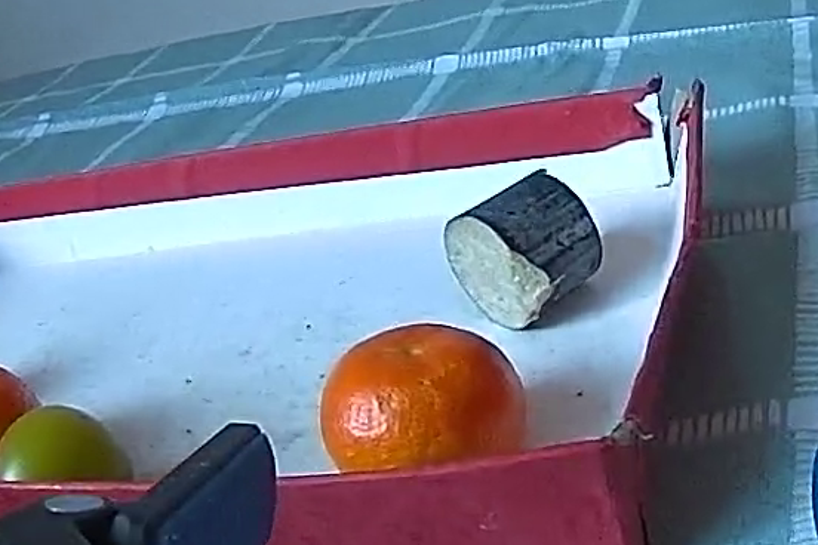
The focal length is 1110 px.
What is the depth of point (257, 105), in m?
0.59
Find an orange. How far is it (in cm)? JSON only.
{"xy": [421, 391], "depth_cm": 23.0}
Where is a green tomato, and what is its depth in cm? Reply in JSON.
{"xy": [58, 445], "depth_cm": 23.7}
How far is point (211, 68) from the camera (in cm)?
70.1
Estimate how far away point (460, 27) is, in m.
0.65
